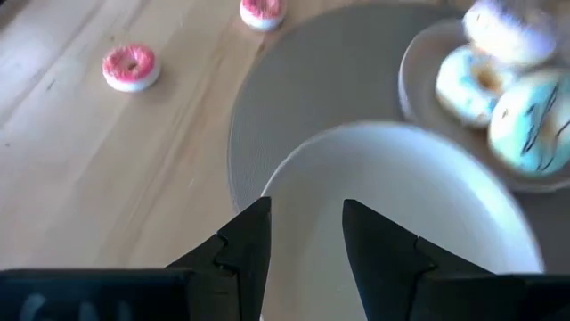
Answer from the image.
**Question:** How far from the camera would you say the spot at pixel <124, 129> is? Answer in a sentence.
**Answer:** From the viewpoint of this photo, the spot at pixel <124, 129> is 26.6 cm away.

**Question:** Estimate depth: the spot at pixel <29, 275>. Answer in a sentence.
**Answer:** Measured from the camera, the spot at pixel <29, 275> is 3.4 cm away.

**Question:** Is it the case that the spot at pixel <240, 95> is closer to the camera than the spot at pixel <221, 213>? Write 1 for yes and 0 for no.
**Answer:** 0

